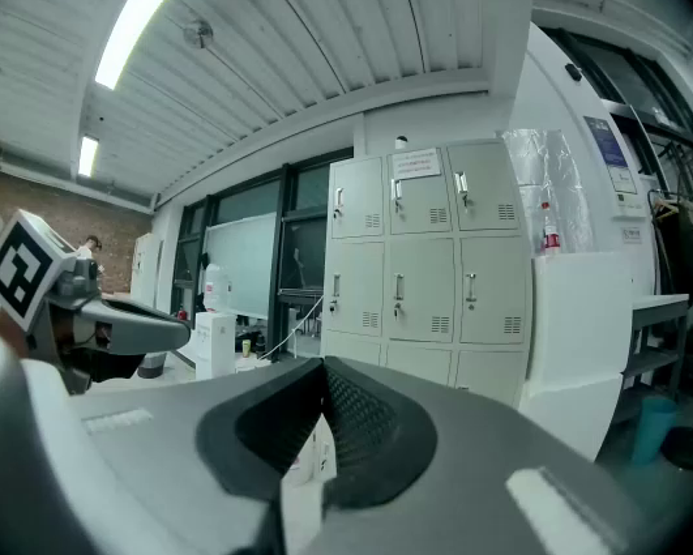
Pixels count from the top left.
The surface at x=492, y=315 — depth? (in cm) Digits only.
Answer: 68.0
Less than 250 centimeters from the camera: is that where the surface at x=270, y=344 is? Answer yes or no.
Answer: Yes.
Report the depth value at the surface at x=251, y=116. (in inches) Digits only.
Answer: 59.8
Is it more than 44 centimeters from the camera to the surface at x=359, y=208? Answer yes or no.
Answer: Yes.
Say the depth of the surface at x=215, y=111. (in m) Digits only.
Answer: 1.341
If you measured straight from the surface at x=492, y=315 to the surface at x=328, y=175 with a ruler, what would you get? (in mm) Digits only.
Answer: 1935
